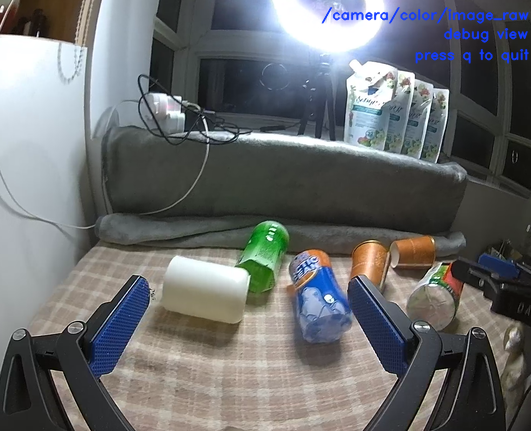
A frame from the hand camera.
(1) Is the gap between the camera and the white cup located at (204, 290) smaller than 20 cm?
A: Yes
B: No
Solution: B: No
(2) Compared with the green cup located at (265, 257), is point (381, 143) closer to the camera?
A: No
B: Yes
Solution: A: No
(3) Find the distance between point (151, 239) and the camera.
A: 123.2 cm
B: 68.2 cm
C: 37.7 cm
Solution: C: 37.7 cm
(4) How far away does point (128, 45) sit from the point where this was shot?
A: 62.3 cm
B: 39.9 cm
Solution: B: 39.9 cm
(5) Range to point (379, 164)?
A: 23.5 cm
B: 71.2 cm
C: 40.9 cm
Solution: C: 40.9 cm
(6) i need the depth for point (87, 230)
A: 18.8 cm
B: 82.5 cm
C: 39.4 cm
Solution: C: 39.4 cm
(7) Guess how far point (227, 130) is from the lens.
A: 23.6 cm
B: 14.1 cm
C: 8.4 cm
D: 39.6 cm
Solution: D: 39.6 cm
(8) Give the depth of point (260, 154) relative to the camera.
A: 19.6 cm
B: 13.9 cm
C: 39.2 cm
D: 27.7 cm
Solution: C: 39.2 cm
